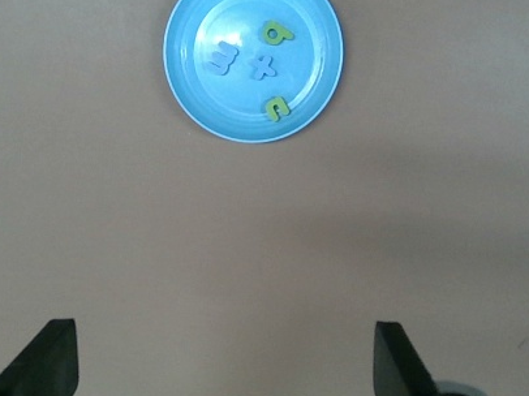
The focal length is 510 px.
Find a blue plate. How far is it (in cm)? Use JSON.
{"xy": [253, 51], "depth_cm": 57.7}
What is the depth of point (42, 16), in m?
0.580
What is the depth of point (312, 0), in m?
0.555
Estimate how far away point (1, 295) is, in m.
0.638
